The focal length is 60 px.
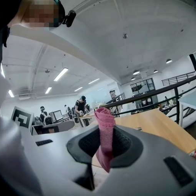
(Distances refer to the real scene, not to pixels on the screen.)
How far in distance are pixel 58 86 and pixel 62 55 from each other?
12.443 feet

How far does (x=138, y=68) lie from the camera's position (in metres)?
4.642

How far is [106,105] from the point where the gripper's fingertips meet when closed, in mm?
1035

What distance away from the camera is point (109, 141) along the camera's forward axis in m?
0.084

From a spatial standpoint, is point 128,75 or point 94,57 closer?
point 94,57

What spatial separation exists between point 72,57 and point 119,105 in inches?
131.80

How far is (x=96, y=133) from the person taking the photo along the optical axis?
8.5 cm

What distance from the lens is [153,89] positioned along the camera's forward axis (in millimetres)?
4514

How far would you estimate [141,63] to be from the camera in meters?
3.848

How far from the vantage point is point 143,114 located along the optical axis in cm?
66.9

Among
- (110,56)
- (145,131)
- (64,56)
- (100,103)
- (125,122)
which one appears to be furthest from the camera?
(110,56)

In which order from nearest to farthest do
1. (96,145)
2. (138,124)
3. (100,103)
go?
(96,145) → (138,124) → (100,103)

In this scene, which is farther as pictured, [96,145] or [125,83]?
[125,83]

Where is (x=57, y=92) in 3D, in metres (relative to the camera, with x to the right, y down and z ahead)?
(-4.018, -0.558, 5.227)

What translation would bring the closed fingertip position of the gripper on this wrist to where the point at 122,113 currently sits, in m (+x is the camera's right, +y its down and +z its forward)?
(0.462, 0.247, 0.918)

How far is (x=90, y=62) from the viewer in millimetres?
1432

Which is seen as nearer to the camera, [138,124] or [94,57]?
[138,124]

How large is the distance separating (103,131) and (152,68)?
7695 mm

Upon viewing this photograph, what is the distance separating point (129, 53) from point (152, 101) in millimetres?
5927

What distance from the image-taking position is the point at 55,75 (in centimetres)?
354.3

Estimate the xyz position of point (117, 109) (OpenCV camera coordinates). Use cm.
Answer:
(88.2, 50.8, 241.9)

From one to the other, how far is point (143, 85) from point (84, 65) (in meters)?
6.177

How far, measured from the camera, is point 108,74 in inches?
101.72

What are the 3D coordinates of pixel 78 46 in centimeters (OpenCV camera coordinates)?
(-40.5, -96.6, 85.0)

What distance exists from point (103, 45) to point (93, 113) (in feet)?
9.939

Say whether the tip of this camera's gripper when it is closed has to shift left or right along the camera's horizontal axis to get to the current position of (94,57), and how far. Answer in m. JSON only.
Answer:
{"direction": "left", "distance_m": 0.128}

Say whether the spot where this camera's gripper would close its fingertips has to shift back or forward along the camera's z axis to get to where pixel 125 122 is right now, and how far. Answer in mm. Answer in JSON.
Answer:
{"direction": "forward", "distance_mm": 596}
